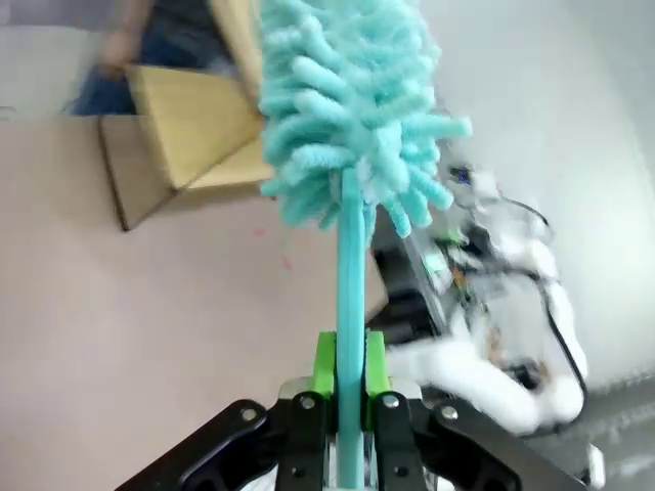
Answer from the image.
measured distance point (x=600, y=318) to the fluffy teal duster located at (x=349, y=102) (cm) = 401.7
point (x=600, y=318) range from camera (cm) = 298.0
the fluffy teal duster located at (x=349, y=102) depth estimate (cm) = 12.7
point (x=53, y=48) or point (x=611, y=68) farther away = point (x=611, y=68)
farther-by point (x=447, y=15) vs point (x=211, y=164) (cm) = 237.9
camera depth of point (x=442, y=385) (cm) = 88.9
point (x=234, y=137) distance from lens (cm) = 56.6
